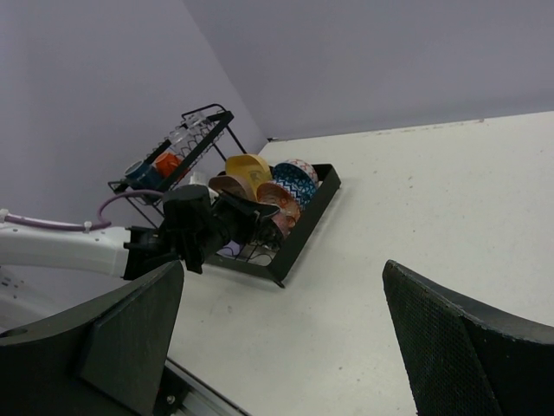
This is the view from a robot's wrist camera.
> Looking at this photo, what's the depth of point (73, 118)?
A) 30.3in
B) 17.4in
C) 5.8in
D) 10.1in
A
> Distance from camera: which is greater, point (67, 252) or point (451, 61)?
A) point (451, 61)
B) point (67, 252)
A
> From this vantage point, how far off is point (454, 231)?
A) 21.8in
B) 12.1in
C) 39.3in
A
> Check: point (360, 221) nearer than 60in to camera?
A) Yes
B) No
A
> Measure point (67, 252) to point (454, 231), straight line.
A) 13.0in
B) 22.8in
C) 7.4in
B
> Let me know the depth of point (38, 169).
A) 28.6in
B) 17.1in
A
> Tell me the distance between the camera and point (273, 172).
A) 30.7in
B) 63.9in
C) 133.0in
A
